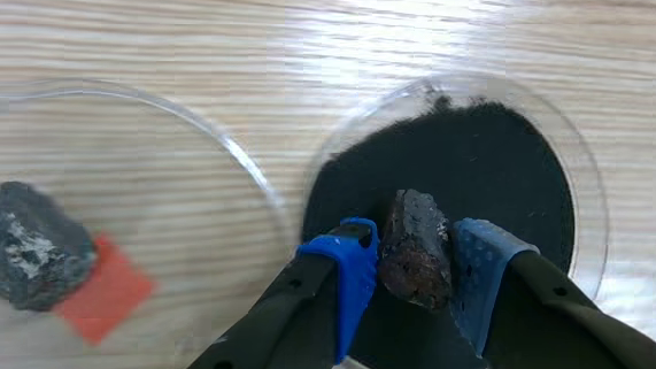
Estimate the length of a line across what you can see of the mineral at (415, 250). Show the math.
Actual size: about 2.1 cm
Edges: (380, 250), (447, 250)
Size in pixels = 447 - 380 = 67 px
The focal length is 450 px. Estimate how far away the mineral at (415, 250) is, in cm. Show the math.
Distance from the camera = focal length * actual size / size in pixels = 450 * 2.1 / 67 = 14.1 cm
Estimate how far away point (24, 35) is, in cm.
10.5
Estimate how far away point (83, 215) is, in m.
0.112
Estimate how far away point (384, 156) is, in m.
0.132
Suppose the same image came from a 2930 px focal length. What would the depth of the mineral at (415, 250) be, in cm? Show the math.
Distance from the camera = focal length * actual size / size in pixels = 2930 * 2.1 / 67 = 91.8 cm
